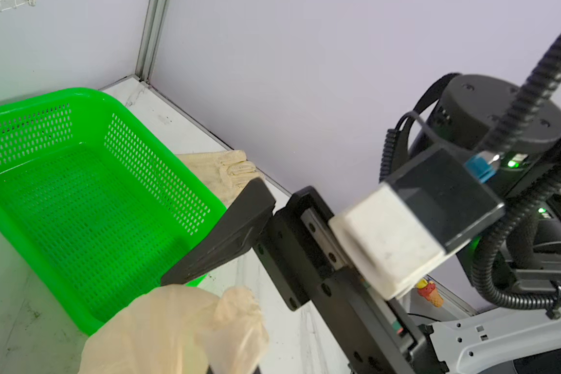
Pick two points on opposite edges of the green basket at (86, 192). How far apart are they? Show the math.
Real size ≈ 26.5 cm
Opposite edges: (10, 242), (147, 129)
Size in the image = √((147 - 10)² + (242 - 129)²) = 178 px
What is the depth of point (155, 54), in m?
0.821
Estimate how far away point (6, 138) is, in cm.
50.4
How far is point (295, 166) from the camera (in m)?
0.798
